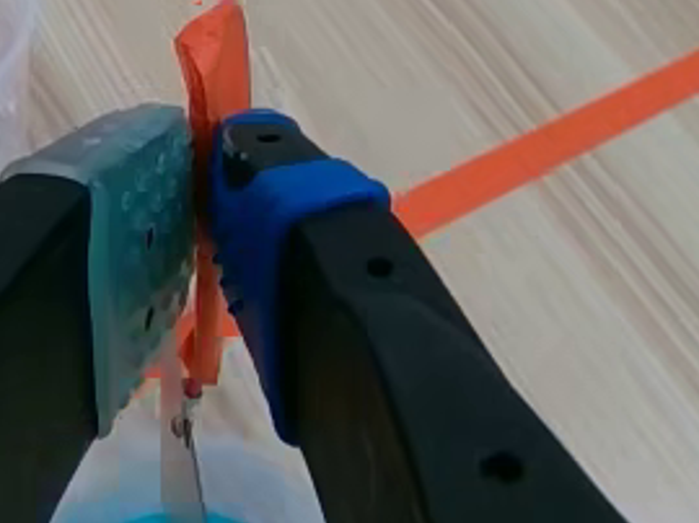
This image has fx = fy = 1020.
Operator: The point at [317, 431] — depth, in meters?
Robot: 0.100 m
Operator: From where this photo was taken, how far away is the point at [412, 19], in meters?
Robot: 0.466 m
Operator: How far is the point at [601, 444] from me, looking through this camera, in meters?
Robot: 0.393 m
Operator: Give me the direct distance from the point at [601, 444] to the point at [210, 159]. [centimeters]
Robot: 30.3 cm
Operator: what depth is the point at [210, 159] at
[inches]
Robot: 4.8 in
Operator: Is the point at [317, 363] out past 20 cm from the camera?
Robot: no
